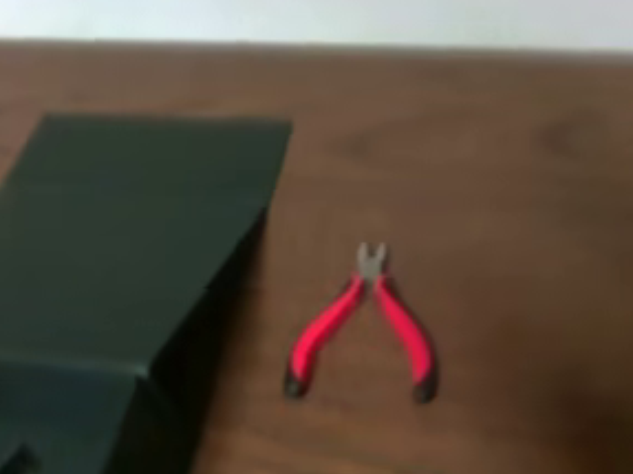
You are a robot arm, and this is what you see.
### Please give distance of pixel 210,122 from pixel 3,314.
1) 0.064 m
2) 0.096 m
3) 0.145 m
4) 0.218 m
4

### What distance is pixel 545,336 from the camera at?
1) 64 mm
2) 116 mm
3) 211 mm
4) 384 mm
4

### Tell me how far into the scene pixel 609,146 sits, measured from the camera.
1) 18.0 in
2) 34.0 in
1

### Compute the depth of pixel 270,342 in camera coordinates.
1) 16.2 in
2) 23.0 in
1

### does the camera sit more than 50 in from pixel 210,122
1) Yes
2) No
2

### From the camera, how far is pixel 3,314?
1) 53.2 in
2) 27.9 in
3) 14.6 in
3

